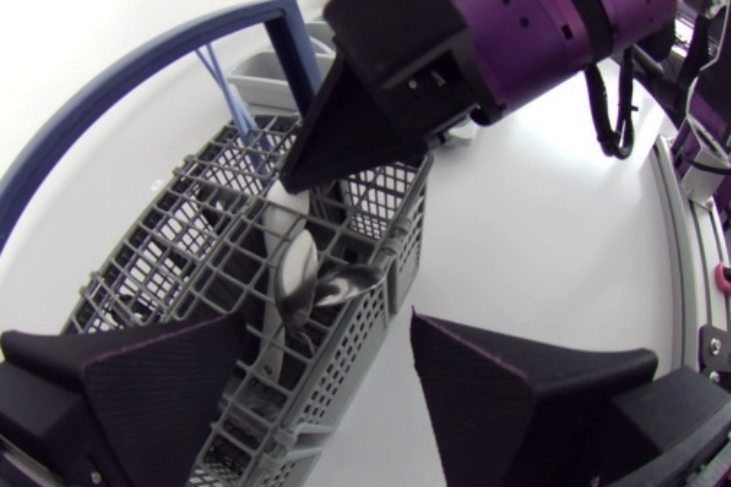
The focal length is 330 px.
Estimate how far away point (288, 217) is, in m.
0.160
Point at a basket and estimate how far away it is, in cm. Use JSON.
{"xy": [216, 255], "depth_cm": 15.2}
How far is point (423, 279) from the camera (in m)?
0.258
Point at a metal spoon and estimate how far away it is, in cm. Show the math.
Pixel: (353, 279)
Endpoints: (315, 296), (380, 267)
Size in the image = sqrt((380 - 315)^2 + (296 - 267)^2) = 71 px
Physical size: about 2.9 cm
Distance from the camera = focal length * physical size / size in the image = 330 * 2.9 / 71 = 13.5 cm
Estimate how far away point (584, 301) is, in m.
0.221
